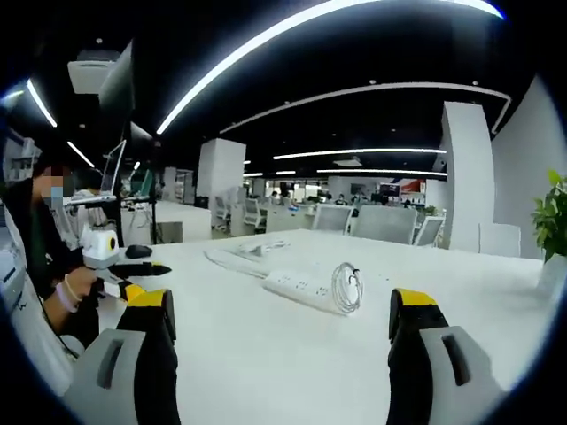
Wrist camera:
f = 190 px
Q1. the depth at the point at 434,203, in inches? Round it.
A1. It's roughly 142in from the lens.

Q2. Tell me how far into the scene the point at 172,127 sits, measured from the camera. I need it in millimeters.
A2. It's about 3901mm away.

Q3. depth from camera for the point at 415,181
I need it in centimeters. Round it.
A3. Looks like 390cm.

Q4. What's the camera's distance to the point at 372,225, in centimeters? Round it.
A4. Roughly 118cm.

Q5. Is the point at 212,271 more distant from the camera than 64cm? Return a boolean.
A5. false

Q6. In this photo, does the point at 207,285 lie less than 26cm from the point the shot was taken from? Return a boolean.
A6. false

